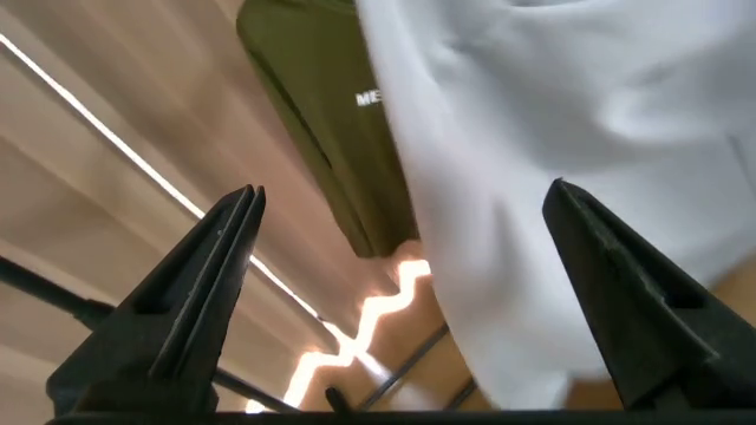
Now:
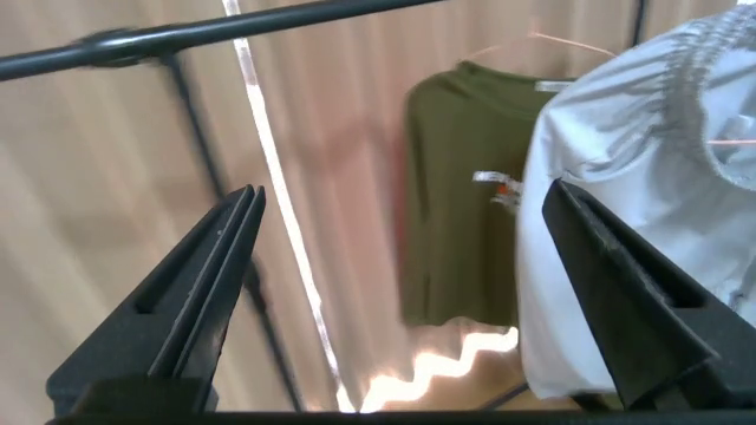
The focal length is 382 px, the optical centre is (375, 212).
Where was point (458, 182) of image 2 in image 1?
[343, 112]
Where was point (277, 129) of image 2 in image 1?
[108, 118]
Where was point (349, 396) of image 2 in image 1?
[340, 329]
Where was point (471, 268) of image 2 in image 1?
[399, 193]
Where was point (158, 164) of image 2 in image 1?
out of view
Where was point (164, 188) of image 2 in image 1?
[15, 231]
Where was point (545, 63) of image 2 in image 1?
out of view
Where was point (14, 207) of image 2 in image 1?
out of view
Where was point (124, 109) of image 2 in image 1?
out of view
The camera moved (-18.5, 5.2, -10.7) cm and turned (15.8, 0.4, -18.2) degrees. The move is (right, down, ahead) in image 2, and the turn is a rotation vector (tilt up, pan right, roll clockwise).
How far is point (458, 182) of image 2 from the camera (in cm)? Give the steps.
Same point in image 1: (343, 112)
Lens distortion: small
Without the rotation = (343, 112) rotated by (-15.8, -0.4, 18.2) degrees = (357, 213)
Disparity in x = 357 - 458 = -101 px
Pixels from centre = 357 - 375 = -18 px
Depth = (focal length × move right - pixels from centre × move ahead) / disparity = (382 × (-18.5) - (-18) × (-10.7)) / (-101) = (-7067 - 192.6) / (-101) = -7259.6 / (-101) = 71.9 cm
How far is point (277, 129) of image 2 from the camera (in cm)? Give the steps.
Same point in image 1: (108, 118)
Lens distortion: small
Without the rotation = (108, 118) rotated by (-15.8, -0.4, 18.2) degrees = (144, 149)
Disparity in x = 144 - 277 = -133 px
Pixels from centre = 144 - 375 = -231 px
Depth = (focal length × move right - pixels from centre × move ahead) / disparity = (382 × (-18.5) - (-231) × (-10.7)) / (-133) = (-7067 - 2471.7) / (-133) = -9538.7 / (-133) = 71.7 cm
